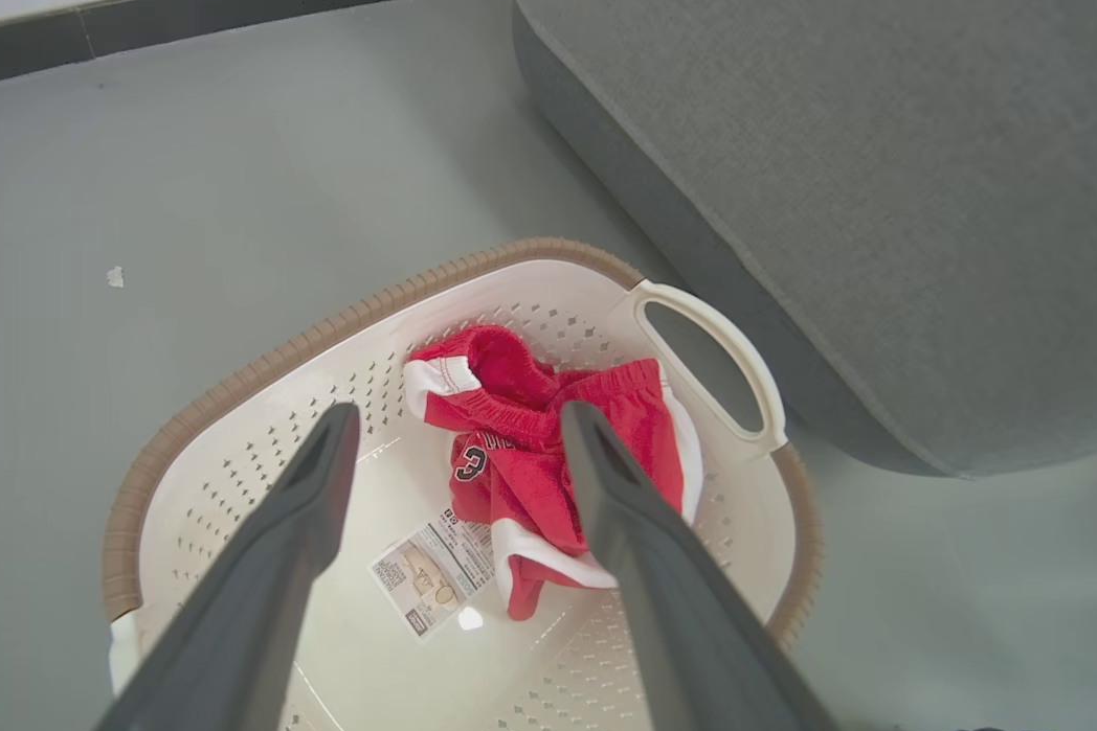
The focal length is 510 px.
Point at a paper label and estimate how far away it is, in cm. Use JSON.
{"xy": [433, 570], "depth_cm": 34.6}
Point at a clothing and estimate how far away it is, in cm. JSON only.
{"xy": [485, 392], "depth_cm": 29.1}
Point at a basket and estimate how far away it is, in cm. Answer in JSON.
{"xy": [502, 677], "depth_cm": 30.1}
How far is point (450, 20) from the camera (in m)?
0.622
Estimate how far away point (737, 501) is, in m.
0.268
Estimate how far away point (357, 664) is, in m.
0.308
